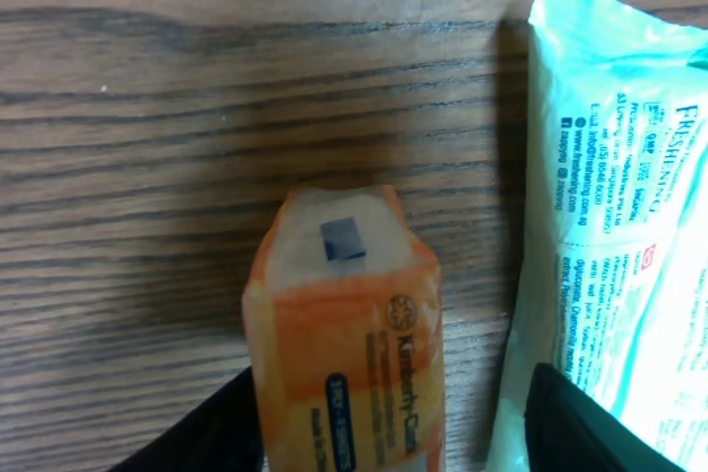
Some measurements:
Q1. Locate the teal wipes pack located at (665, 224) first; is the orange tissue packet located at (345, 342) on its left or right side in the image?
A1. left

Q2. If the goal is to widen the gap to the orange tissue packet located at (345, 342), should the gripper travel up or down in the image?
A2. down

